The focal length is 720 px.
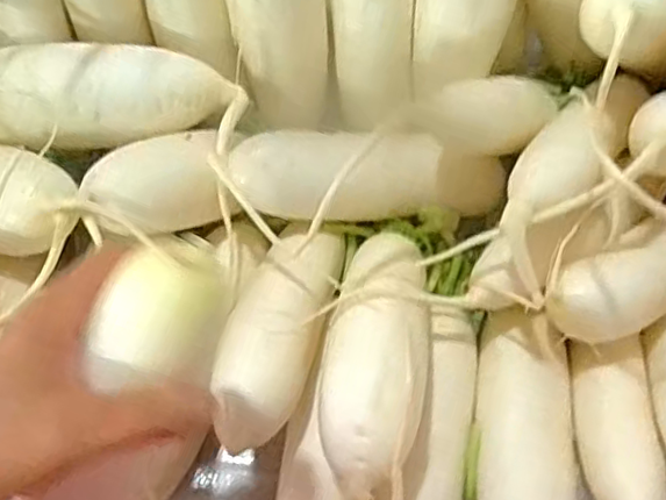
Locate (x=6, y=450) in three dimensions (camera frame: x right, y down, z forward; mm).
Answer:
(-111, 68, 245)

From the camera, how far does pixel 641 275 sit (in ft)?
1.378

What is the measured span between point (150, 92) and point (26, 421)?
0.266 meters

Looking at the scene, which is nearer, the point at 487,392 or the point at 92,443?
the point at 92,443

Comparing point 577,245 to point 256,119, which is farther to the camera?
point 256,119

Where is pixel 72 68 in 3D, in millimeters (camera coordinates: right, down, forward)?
(-160, -112, 444)

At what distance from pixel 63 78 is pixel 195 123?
89mm

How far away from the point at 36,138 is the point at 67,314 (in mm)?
207

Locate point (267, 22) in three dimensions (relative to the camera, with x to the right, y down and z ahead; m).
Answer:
(-0.043, -0.149, 0.474)

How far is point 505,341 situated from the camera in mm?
466

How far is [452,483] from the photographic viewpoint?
17.16 inches

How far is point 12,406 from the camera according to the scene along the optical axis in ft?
0.812

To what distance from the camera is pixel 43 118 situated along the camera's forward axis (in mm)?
439

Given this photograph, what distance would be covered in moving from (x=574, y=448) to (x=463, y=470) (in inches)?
2.70

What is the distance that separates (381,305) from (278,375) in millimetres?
72

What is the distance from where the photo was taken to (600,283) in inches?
16.46

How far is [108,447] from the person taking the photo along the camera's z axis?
255 mm

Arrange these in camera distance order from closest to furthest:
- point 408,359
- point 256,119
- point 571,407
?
point 408,359 → point 571,407 → point 256,119

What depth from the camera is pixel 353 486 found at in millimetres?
389

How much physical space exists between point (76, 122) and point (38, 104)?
2.3 centimetres

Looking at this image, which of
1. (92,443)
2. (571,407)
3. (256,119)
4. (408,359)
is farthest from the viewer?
(256,119)

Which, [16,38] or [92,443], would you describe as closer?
[92,443]

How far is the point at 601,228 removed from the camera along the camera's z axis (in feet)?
1.500
